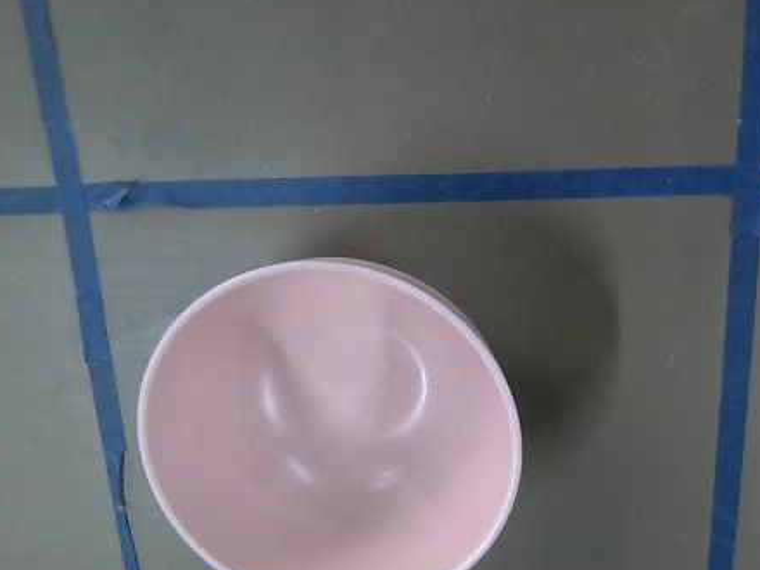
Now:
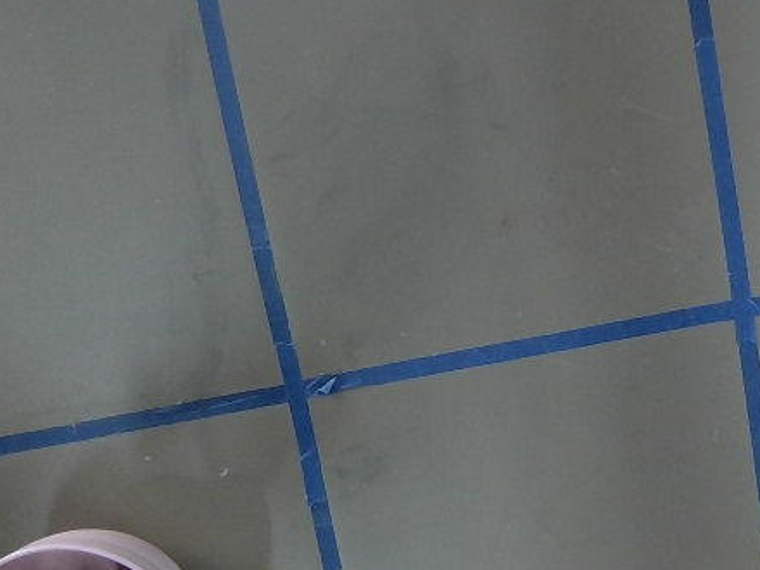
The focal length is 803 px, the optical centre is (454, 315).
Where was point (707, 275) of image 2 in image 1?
[705, 119]
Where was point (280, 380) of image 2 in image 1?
[51, 180]
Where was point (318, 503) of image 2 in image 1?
[98, 361]
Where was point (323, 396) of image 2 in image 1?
[111, 212]
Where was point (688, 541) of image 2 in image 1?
[603, 499]
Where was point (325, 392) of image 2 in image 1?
[112, 208]
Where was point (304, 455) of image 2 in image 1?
[82, 292]
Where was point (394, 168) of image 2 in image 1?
out of view
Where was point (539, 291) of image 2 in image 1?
[442, 103]
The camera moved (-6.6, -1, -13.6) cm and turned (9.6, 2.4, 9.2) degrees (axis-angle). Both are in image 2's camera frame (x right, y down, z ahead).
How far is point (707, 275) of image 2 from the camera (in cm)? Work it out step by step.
Match in image 1: (705, 119)
Lens distortion: small
Without the rotation = (705, 119) rotated by (-9.6, -2.4, -9.2) degrees = (639, 225)
Shift in x = 639 - 707 = -68 px
Pixels from centre = 639 - 454 = 185 px
Depth = (focal length × move right - pixels from centre × move ahead) / shift = (803 × (-6.6) - 185 × (-13.6)) / (-68) = (-5299.8 - (-2516)) / (-68) = -2783.8 / (-68) = 40.9 cm
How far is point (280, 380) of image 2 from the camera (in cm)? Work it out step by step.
Match in image 1: (51, 180)
Lens distortion: small
Without the rotation = (51, 180) rotated by (-9.6, -2.4, -9.2) degrees = (5, 383)
Shift in x = 5 - 280 = -275 px
Pixels from centre = 5 - 454 = -449 px
Depth = (focal length × move right - pixels from centre × move ahead) / shift = (803 × (-6.6) - (-449) × (-13.6)) / (-275) = (-5299.8 - 6106.4) / (-275) = -11406.2 / (-275) = 41.5 cm
